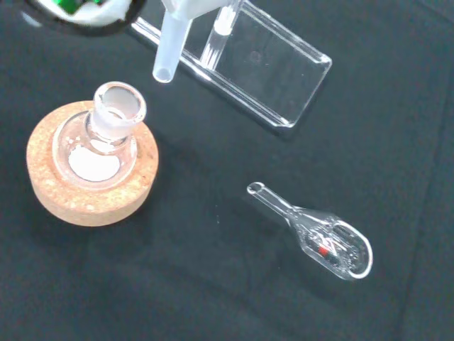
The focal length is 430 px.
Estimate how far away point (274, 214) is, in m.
0.33
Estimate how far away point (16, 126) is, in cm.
29.5
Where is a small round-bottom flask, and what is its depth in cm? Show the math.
Location: (93, 143)
Opposite edges: (59, 126), (135, 142)
Size in pixels = √((135 - 59)² + (142 - 126)²) = 78 px
Actual size ≈ 4.6 cm
Depth = focal length × actual size / size in pixels = 430 × 4.6 / 78 = 25.4 cm
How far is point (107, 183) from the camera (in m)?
0.27
